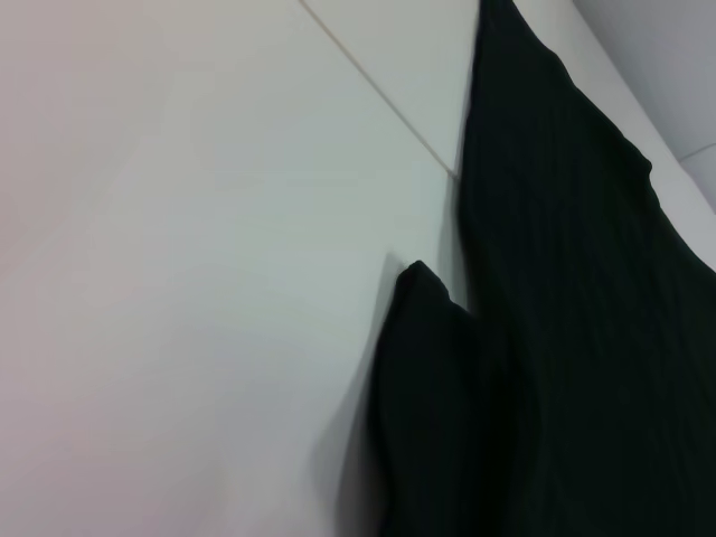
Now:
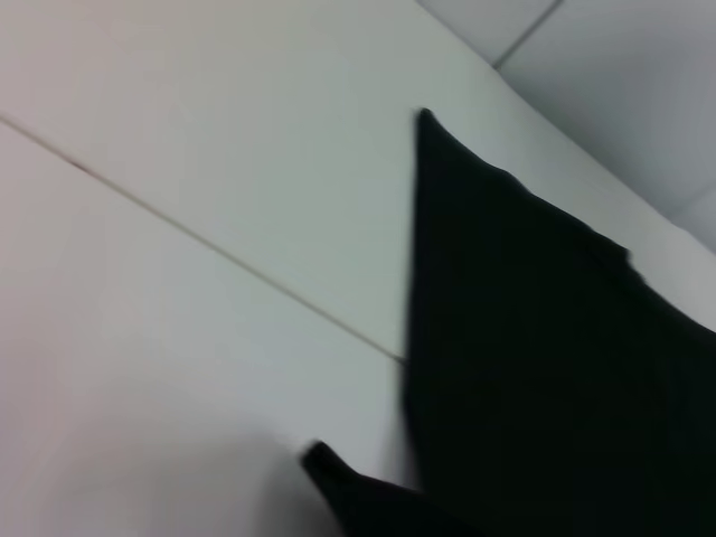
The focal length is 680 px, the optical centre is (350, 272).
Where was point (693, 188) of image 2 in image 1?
[706, 135]
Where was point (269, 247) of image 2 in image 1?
[351, 27]
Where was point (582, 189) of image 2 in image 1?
[612, 103]
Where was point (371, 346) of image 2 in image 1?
[432, 154]
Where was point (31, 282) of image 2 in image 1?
out of view
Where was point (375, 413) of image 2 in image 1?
[431, 210]
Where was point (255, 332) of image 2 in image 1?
[336, 97]
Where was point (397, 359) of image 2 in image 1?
[450, 173]
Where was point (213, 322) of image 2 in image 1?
[300, 70]
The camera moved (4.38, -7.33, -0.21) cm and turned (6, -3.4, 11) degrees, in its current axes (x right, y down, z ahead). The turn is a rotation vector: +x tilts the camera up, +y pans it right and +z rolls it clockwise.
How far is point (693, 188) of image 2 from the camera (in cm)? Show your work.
Match in image 1: (706, 135)
Lens distortion: small
With the camera's turn undone = (706, 135) rotated by (-6, 3.4, -11) degrees = (724, 135)
Shift in y = 135 - 188 = -53 px
Pixels from centre = 135 - 272 = -137 px
Depth = (focal length × move down - pixels from centre × move ahead) / shift = (680 × (-7.33) - (-137) × (-0.21)) / (-53) = (-4984.4 - 28.77) / (-53) = -5013.17 / (-53) = 94.6 cm
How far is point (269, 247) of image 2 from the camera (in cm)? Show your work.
Match in image 1: (351, 27)
Lens distortion: small
With the camera's turn undone = (351, 27) rotated by (-6, 3.4, -11) degrees = (352, 105)
Shift in y = 105 - 247 = -142 px
Pixels from centre = 105 - 272 = -167 px
Depth = (focal length × move down - pixels from centre × move ahead) / shift = (680 × (-7.33) - (-167) × (-0.21)) / (-142) = (-4984.4 - 35.07) / (-142) = -5019.47 / (-142) = 35.3 cm
